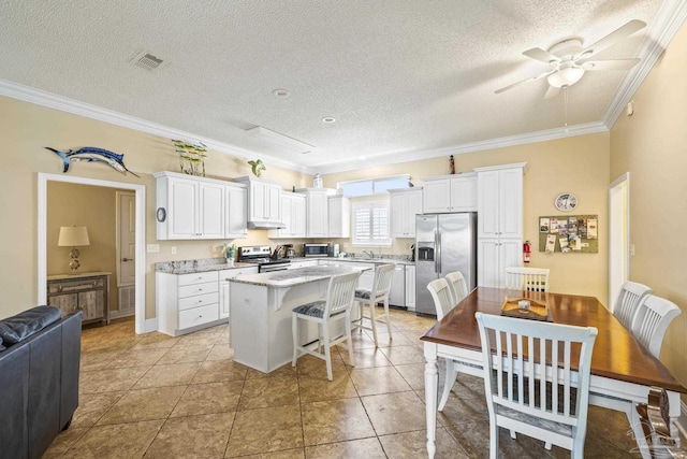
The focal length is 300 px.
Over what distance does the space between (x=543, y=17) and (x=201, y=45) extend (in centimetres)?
266

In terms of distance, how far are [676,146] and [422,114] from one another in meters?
2.40

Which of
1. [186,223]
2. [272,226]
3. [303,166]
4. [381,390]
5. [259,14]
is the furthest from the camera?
[303,166]

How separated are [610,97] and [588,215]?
1.65 m

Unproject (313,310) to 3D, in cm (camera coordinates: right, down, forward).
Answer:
(-30, 82, 303)

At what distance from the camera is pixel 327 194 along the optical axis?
6.66 meters

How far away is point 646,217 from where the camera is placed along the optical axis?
2.75m

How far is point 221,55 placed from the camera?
2619 millimetres

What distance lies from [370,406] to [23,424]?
2.11 meters

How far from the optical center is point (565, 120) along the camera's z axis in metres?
4.12

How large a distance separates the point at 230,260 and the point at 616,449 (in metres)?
4.96

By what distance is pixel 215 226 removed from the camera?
480 cm

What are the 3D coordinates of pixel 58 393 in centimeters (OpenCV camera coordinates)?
(-181, 104, 190)

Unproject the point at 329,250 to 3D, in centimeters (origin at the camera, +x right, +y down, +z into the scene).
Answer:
(-32, 48, 664)

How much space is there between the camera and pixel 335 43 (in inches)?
97.0

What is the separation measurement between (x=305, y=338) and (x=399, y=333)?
4.67 ft

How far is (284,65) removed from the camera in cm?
277

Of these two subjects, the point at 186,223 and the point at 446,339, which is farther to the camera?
the point at 186,223

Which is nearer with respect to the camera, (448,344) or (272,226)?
(448,344)

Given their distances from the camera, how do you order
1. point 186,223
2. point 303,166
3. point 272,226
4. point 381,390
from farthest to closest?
point 303,166
point 272,226
point 186,223
point 381,390

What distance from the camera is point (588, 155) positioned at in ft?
14.2

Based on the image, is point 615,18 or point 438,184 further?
point 438,184

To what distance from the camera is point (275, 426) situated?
2191 mm
